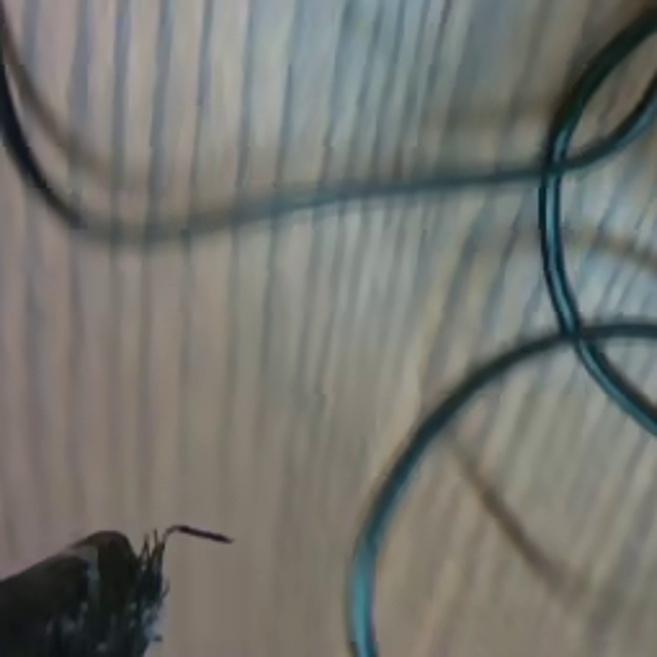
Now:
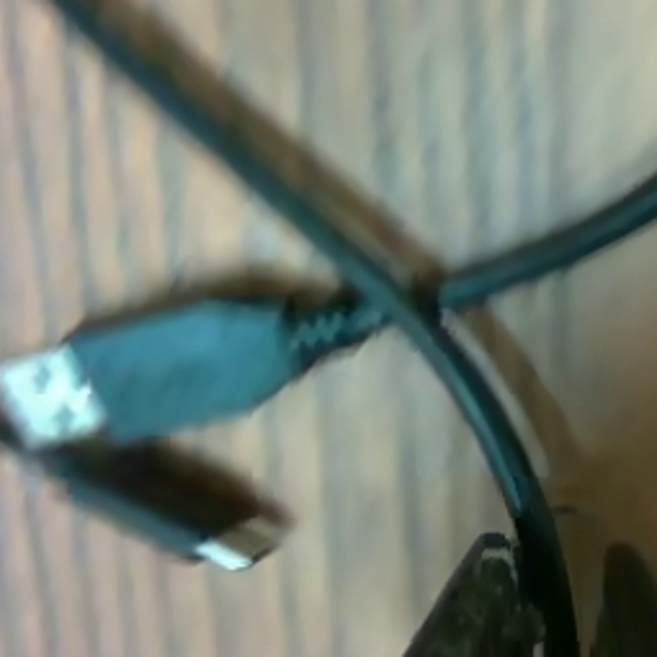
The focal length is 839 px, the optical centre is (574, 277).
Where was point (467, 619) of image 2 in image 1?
on the gripper
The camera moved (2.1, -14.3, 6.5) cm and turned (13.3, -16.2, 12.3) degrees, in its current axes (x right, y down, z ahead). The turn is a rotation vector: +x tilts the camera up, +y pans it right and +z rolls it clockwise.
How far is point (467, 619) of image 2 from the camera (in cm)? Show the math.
In image 1: it moves with the camera, so can't triangulate
Estimated depth ≈ 7.2 cm
